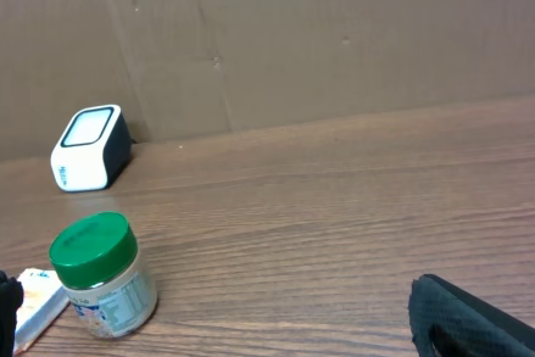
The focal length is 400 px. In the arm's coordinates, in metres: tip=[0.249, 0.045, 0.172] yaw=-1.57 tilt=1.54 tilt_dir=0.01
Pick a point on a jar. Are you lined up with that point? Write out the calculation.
Jar: at (96, 258)
Where the gripper would land if it went straight down: below the image
Gap right in the image ≈ -0.120 m
Gap up in the image ≈ 0.153 m
Image right, in the arm's axes = (cos(yaw), sin(yaw)) = (cos(-1.57), sin(-1.57)) = (0.001, -1.000)
Image up, in the arm's axes = (-sin(yaw), cos(yaw)) = (1.000, 0.001)
Move = gap right × image right + gap up × image up = -0.120 × (0.001, -1.000) + 0.153 × (1.000, 0.001) = (0.153, 0.120) m
Target = tip + move = (0.249, 0.045) + (0.153, 0.120) = (0.402, 0.165) m
Length of the move = √(0.153² + 0.120²) = 0.194 m
Lined up (within 0.02 m)? 0.194 ≥ 0.02, so no
